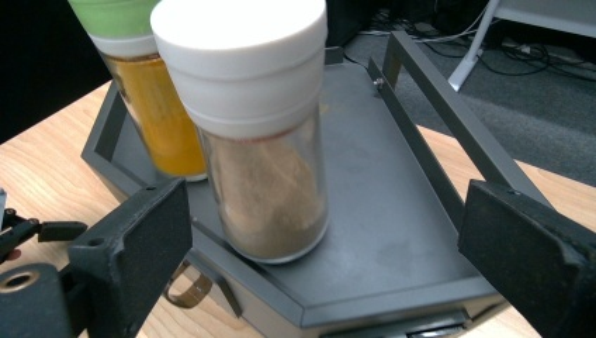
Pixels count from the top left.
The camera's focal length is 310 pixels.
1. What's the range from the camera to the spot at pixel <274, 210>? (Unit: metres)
~0.144 m.
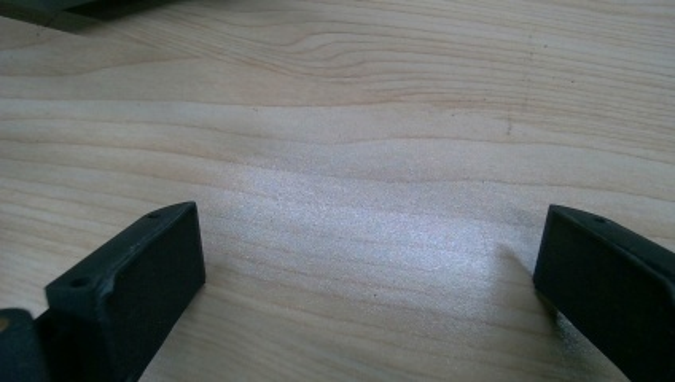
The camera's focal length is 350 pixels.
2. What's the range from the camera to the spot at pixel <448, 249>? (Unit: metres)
~0.109 m.
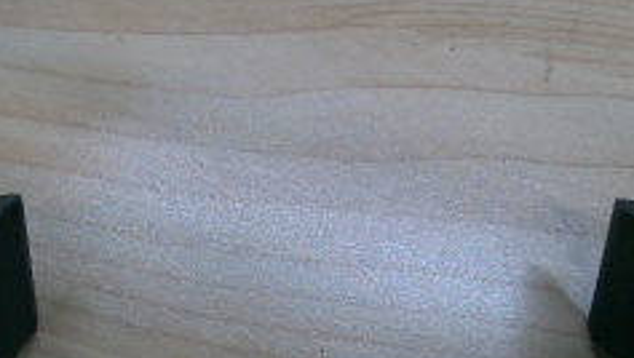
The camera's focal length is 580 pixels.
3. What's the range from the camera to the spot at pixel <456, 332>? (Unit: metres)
~0.107 m.
